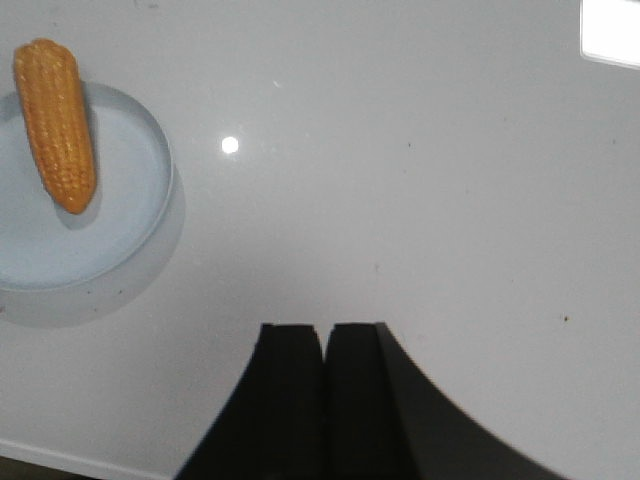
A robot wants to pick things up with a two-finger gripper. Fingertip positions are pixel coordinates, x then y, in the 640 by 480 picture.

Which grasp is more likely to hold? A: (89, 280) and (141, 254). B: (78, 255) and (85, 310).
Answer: B

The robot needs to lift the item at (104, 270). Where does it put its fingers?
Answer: [[75, 255], [90, 310]]

